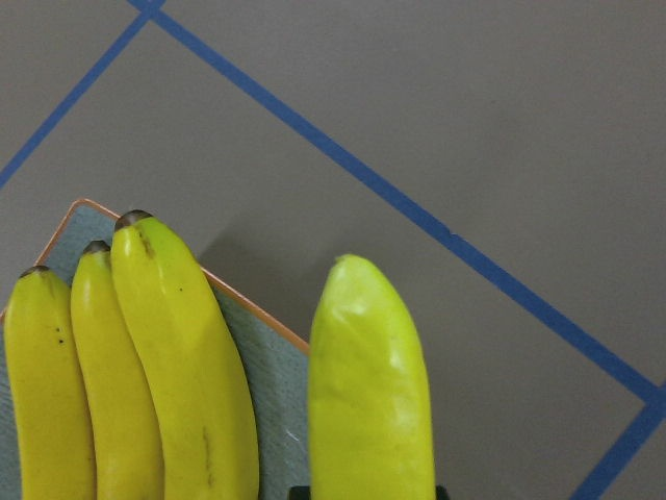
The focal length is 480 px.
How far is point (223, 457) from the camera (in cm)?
20.6
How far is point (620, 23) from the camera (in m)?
0.27
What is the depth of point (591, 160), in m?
0.26
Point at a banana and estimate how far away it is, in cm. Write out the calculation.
Location: (128, 447)
Edges: (83, 376), (141, 368)
Span in pixels = √((141 − 83)² + (376 − 368)²) = 59 px
Real span ≈ 2.7 cm
Depth = focal length × real span ÷ span in pixels = 480 × 2.7 ÷ 59 = 22.0 cm
